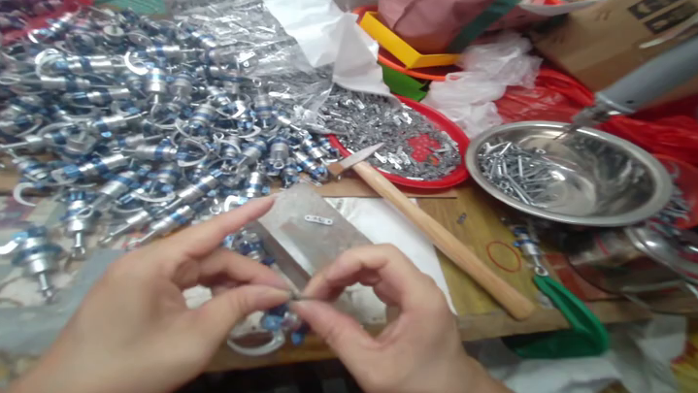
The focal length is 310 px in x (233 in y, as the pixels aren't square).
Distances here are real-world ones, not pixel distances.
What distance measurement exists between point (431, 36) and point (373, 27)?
9.4cm

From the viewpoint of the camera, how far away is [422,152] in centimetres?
44.5

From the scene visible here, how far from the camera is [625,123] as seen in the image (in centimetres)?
46.1

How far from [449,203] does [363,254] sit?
262 millimetres

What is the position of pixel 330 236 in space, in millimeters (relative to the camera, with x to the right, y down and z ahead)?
(-16, 41, 271)

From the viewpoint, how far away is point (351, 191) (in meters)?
0.366

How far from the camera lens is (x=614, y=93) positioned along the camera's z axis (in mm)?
256

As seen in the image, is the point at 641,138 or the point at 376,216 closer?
the point at 376,216

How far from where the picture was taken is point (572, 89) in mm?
466

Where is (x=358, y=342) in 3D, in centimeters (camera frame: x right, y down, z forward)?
(0.4, 9.5, 18.6)

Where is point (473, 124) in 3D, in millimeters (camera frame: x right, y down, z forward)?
(199, -154, 479)

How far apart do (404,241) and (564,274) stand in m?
0.187

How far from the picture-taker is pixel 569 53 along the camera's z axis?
42.7cm

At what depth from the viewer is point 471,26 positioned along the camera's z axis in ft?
1.178

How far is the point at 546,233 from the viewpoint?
427 millimetres

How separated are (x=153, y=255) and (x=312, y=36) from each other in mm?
369

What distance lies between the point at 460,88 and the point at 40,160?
0.525m

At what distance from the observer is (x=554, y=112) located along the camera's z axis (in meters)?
0.462

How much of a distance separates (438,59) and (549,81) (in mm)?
184
